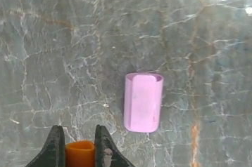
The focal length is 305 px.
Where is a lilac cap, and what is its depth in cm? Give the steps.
Pixel: (142, 102)
Opposite edges: (123, 101), (161, 103)
Span in the image = sqrt((161 - 123)^2 + (103 - 101)^2) = 38 px
Physical span ≈ 2.4 cm
Depth = focal length * physical span / span in the image = 305 * 2.4 / 38 = 19.3 cm
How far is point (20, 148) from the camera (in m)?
0.24
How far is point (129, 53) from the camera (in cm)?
19.6
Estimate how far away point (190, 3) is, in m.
0.18
